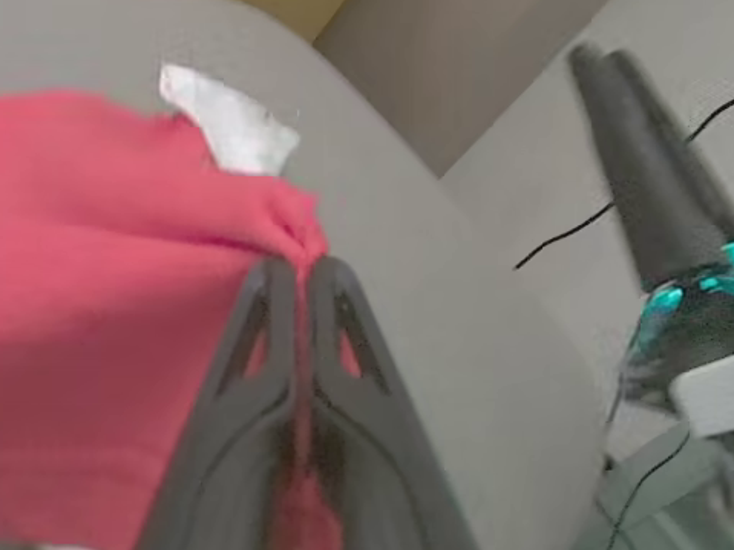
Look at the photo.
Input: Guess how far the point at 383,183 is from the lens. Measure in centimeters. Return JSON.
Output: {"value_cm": 54.4}
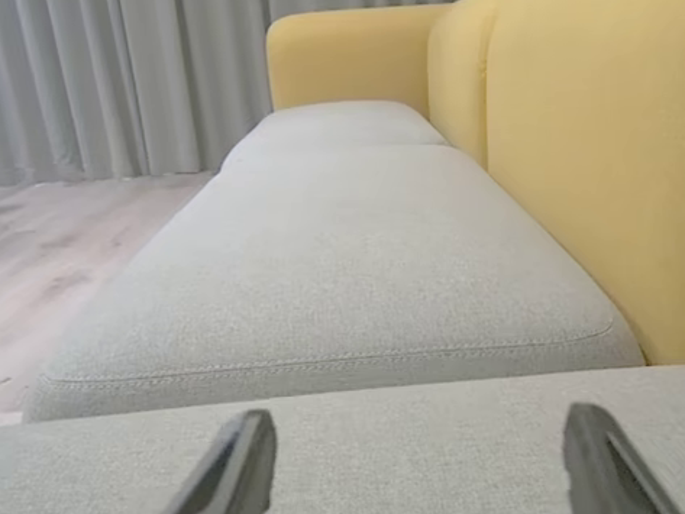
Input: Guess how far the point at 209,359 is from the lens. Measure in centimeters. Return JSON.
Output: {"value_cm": 60.7}
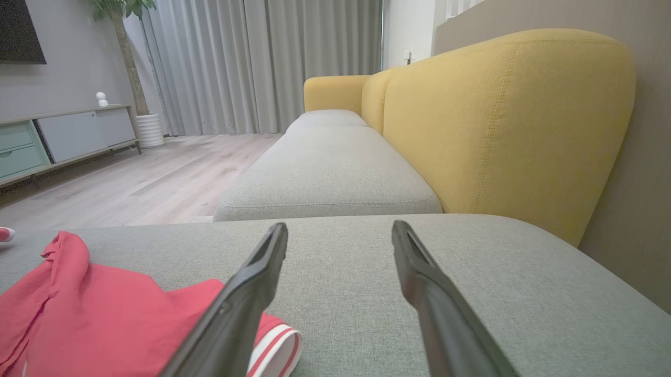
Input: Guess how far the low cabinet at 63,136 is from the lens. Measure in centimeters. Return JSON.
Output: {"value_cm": 187.0}
